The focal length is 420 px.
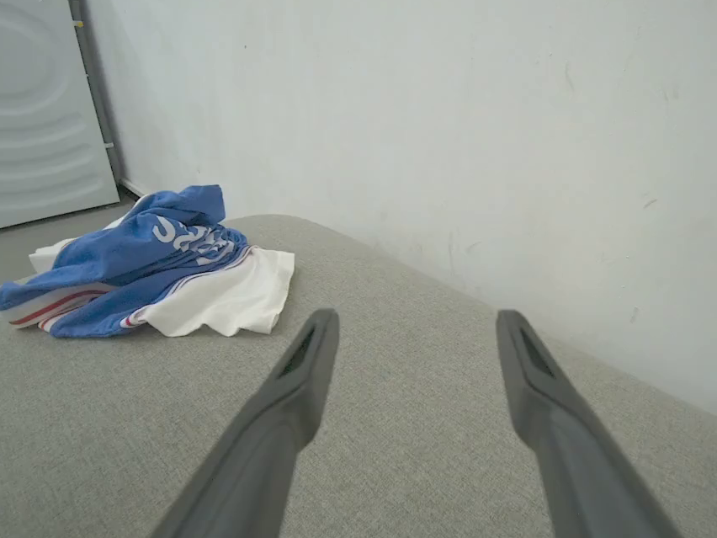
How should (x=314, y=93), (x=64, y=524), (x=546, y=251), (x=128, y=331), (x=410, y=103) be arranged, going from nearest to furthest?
1. (x=64, y=524)
2. (x=128, y=331)
3. (x=546, y=251)
4. (x=410, y=103)
5. (x=314, y=93)

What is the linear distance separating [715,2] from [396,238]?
0.487 m

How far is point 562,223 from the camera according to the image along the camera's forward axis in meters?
0.462

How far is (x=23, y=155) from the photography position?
1.365m

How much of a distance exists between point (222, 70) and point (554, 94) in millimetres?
727

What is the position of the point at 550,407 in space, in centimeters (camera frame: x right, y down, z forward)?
(3.5, 2.6, 7.2)

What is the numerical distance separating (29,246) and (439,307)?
1.399 m

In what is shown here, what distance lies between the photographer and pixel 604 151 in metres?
0.402

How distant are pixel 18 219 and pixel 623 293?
1.704m

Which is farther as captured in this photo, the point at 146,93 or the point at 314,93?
the point at 146,93

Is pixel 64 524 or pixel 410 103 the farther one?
pixel 410 103

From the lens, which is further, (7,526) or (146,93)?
(146,93)

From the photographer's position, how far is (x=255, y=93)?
0.847m

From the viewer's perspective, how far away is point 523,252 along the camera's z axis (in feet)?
1.697

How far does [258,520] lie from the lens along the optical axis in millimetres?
66

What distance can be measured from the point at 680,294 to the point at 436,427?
1.028ft

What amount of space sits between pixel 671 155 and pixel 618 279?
0.144m

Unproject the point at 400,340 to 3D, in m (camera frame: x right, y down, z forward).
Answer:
(0.036, 0.062, 0.361)

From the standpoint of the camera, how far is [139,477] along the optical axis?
255 millimetres

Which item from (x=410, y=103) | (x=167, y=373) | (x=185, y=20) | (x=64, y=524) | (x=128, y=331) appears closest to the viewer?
(x=64, y=524)

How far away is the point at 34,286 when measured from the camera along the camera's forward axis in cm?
36.7

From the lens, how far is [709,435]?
28.4cm

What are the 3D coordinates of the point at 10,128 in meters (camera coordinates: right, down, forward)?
(-1.007, -0.409, 1.314)
